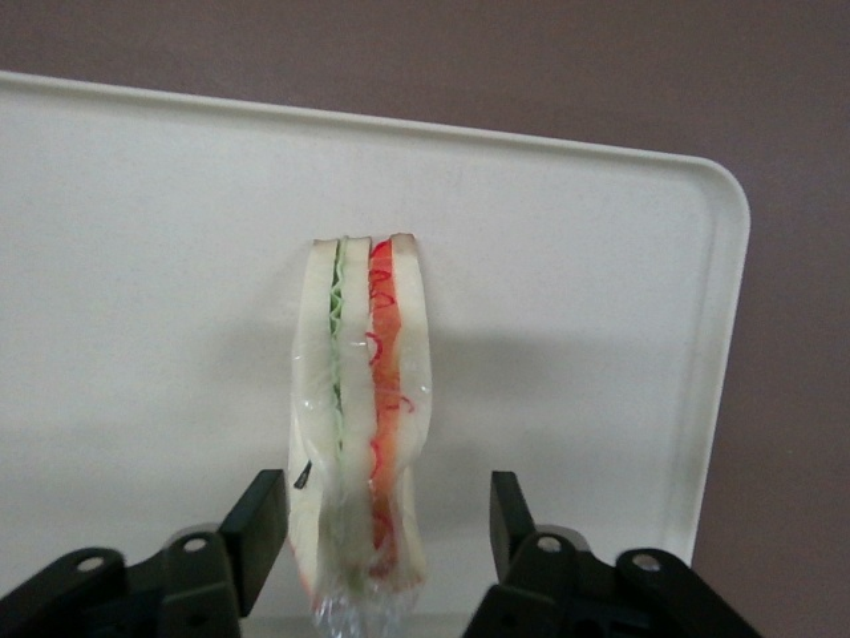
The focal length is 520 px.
1. Please give the horizontal and the vertical move that line up the jaws with the triangular white-bread sandwich seen at x=361, y=352. (in mm)
12 left and 38 up
2. What's the approach-axis offset to the triangular white-bread sandwich seen at x=361, y=352 from the fingertips? (in mm) Leave out the unit.
33
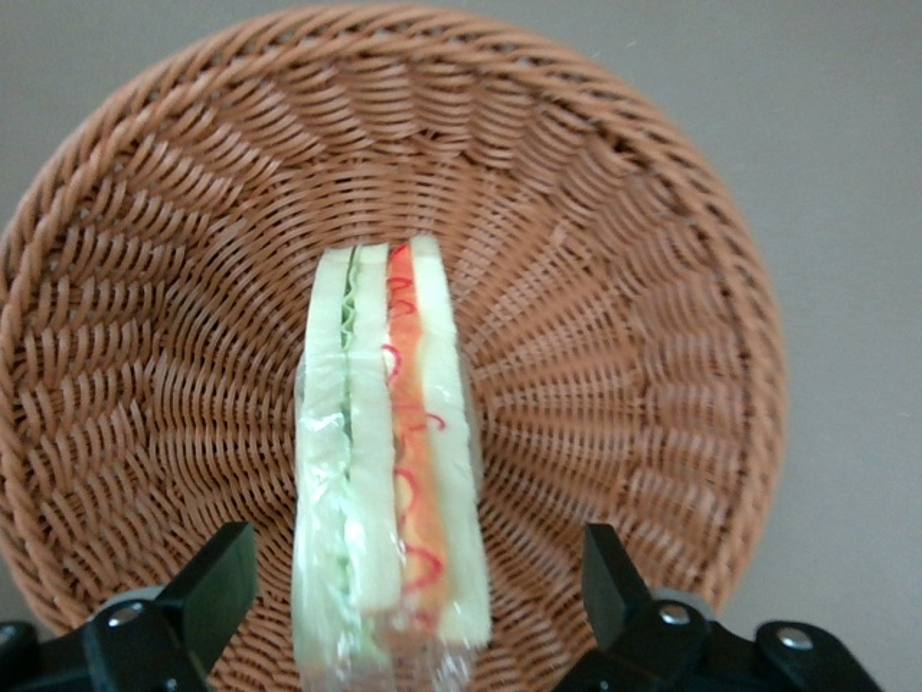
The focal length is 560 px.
3. Please give the horizontal and the vertical move that line up the jaws with the triangular white-bread sandwich seen at x=466, y=616. (in mm)
12 right and 8 down
